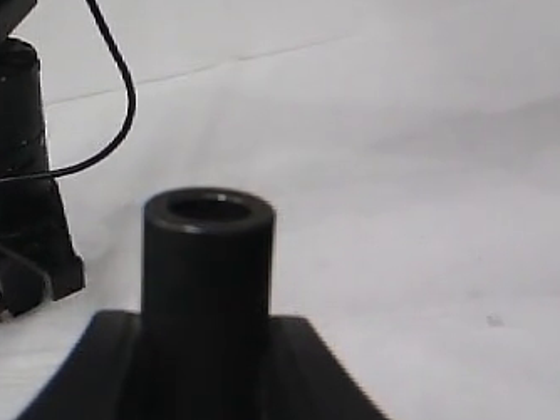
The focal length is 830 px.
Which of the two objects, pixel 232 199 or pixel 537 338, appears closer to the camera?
pixel 232 199

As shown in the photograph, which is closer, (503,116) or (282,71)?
(503,116)

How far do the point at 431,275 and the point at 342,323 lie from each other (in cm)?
5.2

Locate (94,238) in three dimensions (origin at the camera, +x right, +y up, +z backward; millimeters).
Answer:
(-130, -20, -575)

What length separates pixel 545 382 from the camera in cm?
36.5

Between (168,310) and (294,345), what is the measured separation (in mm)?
16

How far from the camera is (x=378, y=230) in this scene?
482 millimetres

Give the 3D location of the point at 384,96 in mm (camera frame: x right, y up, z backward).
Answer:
(75, 82, -599)

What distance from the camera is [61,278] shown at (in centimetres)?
47.3

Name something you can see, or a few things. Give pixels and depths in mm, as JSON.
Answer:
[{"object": "black sleeve", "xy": [207, 322], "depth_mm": 105}]

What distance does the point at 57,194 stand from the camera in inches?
18.77

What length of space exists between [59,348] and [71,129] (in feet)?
0.974

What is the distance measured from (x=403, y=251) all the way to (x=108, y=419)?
38.3cm

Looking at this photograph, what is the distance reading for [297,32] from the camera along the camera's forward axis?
0.706 m

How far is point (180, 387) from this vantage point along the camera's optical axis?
0.353 ft

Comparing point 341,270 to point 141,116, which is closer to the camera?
point 341,270

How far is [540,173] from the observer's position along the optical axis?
0.475m

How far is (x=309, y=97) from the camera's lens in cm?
63.5
